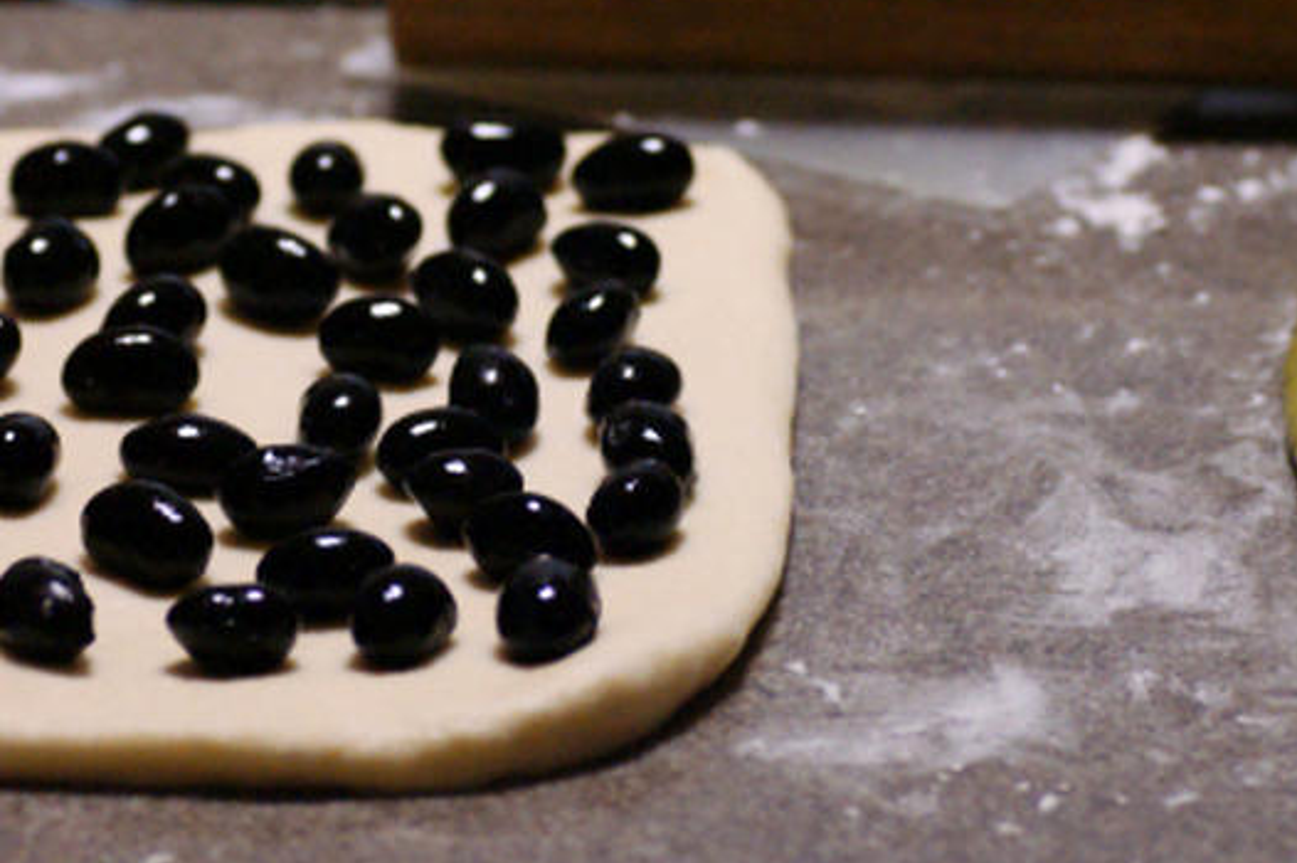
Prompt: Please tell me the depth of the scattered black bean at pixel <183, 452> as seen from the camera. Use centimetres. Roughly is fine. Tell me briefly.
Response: Looks like 40 centimeters.

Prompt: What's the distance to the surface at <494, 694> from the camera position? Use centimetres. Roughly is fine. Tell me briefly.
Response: About 37 centimeters from the camera.

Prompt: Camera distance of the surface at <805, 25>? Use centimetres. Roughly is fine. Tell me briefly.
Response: Approximately 50 centimeters.

